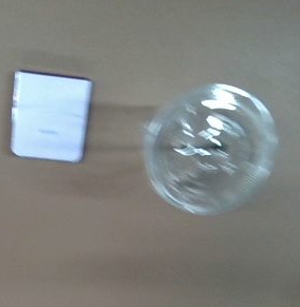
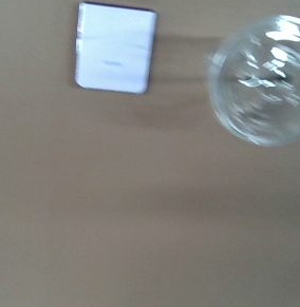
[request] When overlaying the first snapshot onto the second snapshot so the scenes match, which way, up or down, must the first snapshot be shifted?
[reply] up
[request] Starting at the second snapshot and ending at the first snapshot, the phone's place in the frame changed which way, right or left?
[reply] left
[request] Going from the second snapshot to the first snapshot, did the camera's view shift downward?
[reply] no
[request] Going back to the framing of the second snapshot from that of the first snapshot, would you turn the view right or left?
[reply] left
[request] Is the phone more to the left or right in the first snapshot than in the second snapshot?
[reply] left
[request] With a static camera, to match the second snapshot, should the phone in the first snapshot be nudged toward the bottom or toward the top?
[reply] toward the top
